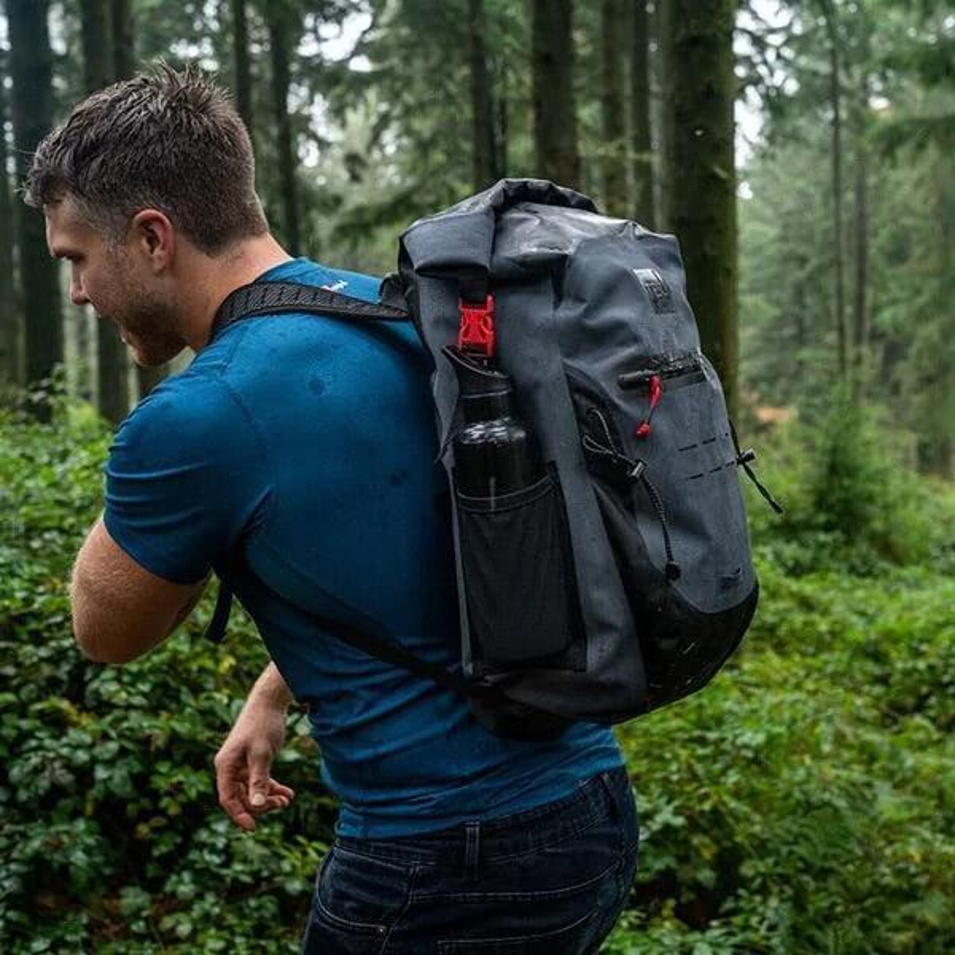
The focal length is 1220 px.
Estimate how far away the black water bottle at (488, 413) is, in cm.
189.7
